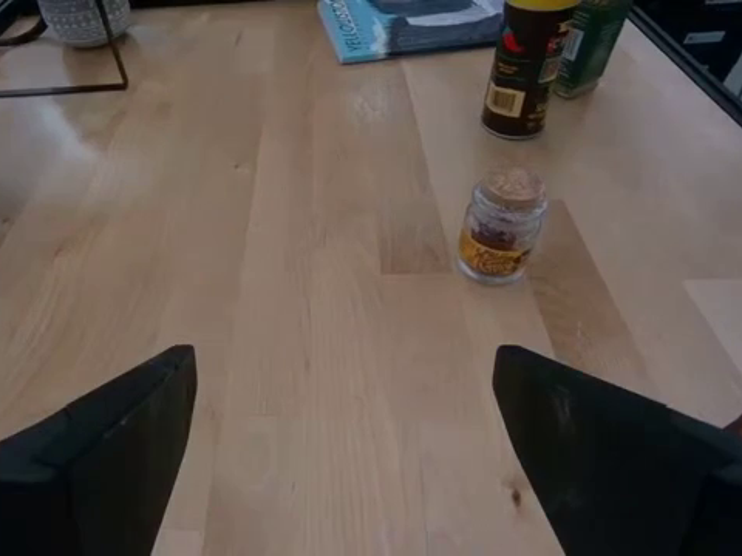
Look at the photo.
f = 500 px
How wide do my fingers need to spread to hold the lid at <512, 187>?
~3.1 centimetres
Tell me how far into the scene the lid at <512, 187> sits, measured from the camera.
~26.1 centimetres
